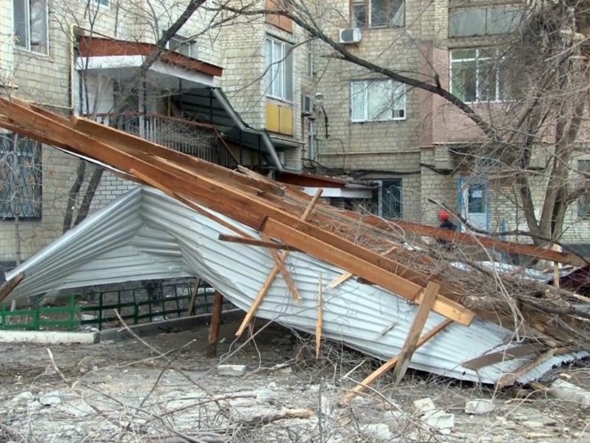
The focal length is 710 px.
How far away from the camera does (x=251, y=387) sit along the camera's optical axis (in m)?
6.84

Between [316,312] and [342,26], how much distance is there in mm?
12749

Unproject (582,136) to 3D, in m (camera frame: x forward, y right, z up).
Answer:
(9.20, 3.71, 1.09)

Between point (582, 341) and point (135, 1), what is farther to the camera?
point (135, 1)

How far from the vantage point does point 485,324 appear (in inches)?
274

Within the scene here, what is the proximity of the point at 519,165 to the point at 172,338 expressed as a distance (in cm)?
543

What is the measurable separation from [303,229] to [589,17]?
3.62 metres

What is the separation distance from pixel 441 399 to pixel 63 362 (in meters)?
4.20

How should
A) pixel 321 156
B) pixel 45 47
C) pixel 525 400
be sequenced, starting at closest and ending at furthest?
pixel 525 400 → pixel 45 47 → pixel 321 156

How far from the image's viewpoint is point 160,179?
7.05 metres

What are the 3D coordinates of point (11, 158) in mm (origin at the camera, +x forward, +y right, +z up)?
(12976, -5235, 1165)

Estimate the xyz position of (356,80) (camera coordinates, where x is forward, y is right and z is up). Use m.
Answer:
(15.90, 1.37, 3.15)

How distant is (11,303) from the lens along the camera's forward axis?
471 inches

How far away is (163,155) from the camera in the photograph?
812 cm

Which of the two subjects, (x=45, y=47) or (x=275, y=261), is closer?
(x=275, y=261)

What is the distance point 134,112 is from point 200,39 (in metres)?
5.70

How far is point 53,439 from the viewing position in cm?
447

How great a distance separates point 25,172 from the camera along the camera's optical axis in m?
13.2

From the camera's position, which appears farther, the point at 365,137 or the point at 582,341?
the point at 365,137

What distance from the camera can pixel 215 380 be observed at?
23.3ft

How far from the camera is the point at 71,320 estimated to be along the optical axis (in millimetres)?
9586

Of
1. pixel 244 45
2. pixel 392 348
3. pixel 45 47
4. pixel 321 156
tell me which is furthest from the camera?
pixel 321 156

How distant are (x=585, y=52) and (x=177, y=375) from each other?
17.6ft
